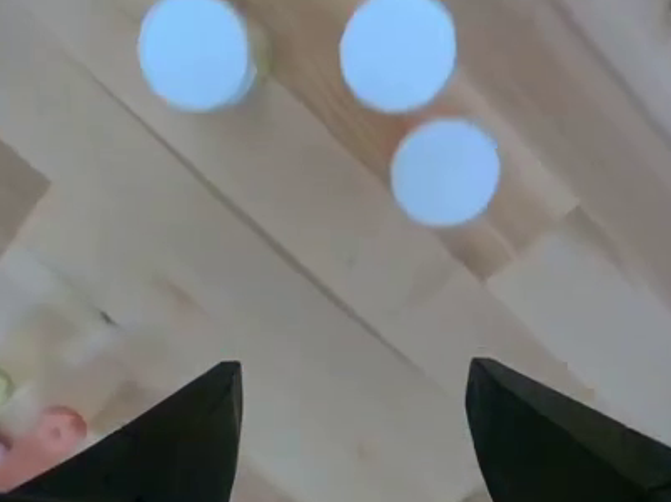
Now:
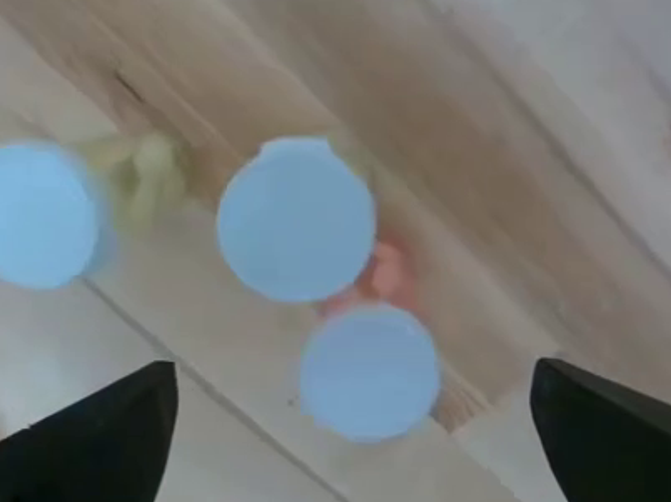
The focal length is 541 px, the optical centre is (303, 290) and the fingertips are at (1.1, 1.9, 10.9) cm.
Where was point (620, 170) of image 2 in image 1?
[625, 42]
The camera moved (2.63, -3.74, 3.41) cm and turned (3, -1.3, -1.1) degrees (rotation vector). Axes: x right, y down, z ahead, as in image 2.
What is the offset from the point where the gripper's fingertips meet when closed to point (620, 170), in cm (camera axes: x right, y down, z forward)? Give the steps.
In image 1: (625, 42)
Lens distortion: small
With the camera's turn undone = (625, 42) rotated by (-3, 1.3, 1.1) degrees = (639, 79)
Parallax in y = 79 − 170 = -91 px
Pixels from centre = 79 − 290 = -211 px
Depth = (focal length × move down − pixels from centre × move ahead) ÷ parallax = (541 × (-3.74) − (-211) × 3.41) ÷ (-91) = (-2023.34 − (-719.51)) ÷ (-91) = -1303.83 ÷ (-91) = 14.3 cm
Right of the camera = (x − centre x) × depth ÷ focal length = (620 − 303) × 14.3 ÷ 541 = 8.4 cm
Down from the camera = (y − centre y) × depth ÷ focal length = (170 − 290) × 14.3 ÷ 541 = -3.2 cm
Offset = (right, down, depth) − fingertips = (8.4, -3.2, 14.3) − (1.1, 1.9, 10.9) = (7.3, -5.1, 3.4) cm
Between the fingers? no
